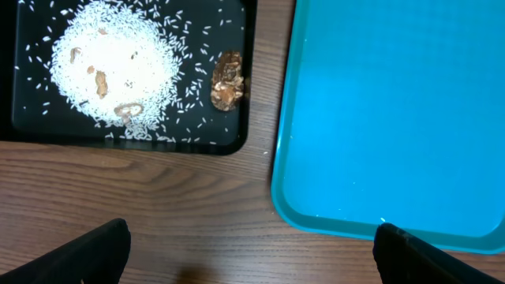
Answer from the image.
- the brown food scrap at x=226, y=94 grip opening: 0.032 m
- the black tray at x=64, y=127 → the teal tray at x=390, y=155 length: 0.368 m
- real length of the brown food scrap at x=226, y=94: 0.061 m
